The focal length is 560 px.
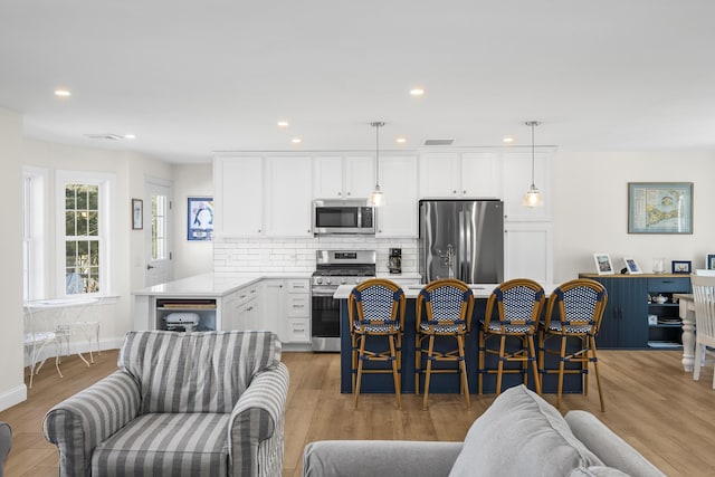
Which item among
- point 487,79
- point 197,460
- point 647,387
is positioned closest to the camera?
point 197,460

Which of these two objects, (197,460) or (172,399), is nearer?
(197,460)

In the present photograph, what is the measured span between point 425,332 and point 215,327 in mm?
1924

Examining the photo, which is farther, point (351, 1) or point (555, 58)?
point (555, 58)

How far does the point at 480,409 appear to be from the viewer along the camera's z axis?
4.40 metres

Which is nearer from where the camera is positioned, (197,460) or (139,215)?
(197,460)

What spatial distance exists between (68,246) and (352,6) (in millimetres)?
5350

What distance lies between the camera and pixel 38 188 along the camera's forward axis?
6148 millimetres

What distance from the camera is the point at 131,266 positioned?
22.6 feet

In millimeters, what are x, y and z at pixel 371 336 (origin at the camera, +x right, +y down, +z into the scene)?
(119, 837, 4746)

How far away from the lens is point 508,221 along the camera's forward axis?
6.70 metres

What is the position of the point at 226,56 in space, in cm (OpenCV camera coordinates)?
(-75, -104, 318)

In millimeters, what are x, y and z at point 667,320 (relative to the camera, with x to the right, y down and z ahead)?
(3801, 1000, 6836)

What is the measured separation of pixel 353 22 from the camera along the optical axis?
2678 millimetres

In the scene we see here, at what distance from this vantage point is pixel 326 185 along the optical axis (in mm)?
6867

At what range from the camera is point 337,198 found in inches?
270

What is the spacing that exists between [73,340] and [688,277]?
7347 mm

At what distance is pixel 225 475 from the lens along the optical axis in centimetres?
238

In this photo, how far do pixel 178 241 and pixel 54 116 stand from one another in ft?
11.6

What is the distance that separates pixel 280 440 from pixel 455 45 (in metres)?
2.31

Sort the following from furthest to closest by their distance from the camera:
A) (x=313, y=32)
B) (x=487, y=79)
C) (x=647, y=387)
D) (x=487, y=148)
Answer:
(x=487, y=148) > (x=647, y=387) > (x=487, y=79) > (x=313, y=32)

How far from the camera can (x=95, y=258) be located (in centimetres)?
677

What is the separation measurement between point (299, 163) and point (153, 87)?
3.10 meters
